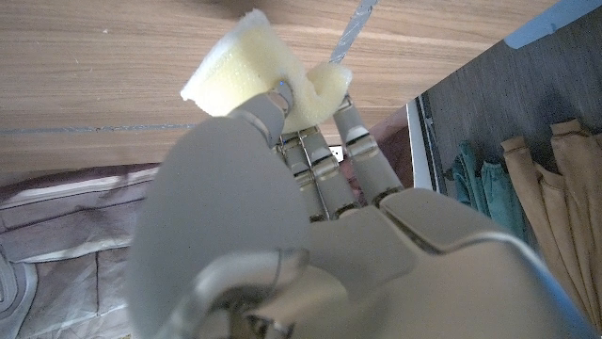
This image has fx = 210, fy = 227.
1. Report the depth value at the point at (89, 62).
Roughly 228 millimetres.
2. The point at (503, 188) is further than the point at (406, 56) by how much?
Roughly 869 millimetres.
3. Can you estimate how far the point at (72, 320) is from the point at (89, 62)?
Roughly 624 millimetres.
